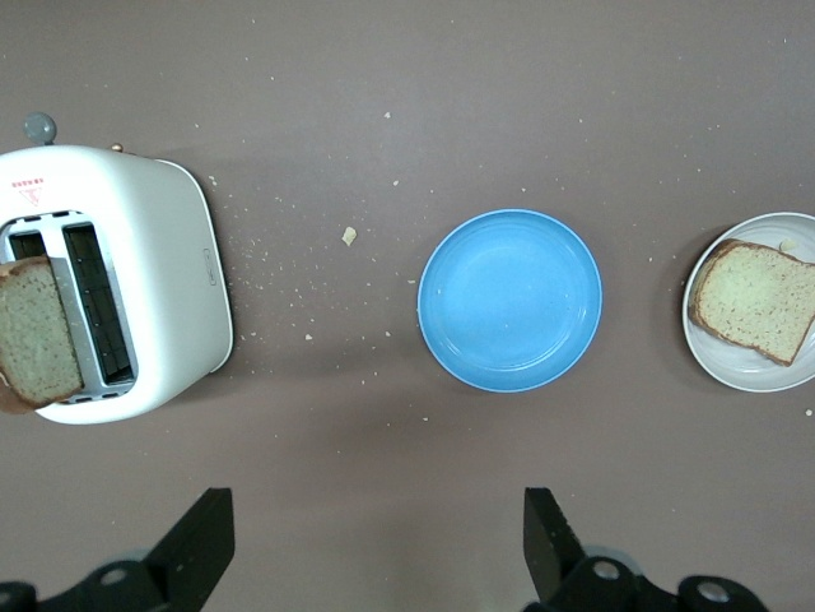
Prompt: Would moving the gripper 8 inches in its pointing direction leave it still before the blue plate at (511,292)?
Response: yep

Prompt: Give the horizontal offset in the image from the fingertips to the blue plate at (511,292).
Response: right by 12.0 centimetres

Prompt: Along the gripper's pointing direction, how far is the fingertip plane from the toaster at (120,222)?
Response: 22.3 centimetres

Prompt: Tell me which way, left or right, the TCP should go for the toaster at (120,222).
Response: left

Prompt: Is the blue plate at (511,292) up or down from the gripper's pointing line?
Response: up

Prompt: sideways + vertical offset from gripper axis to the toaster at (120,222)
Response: left by 21.4 centimetres and up by 11.2 centimetres

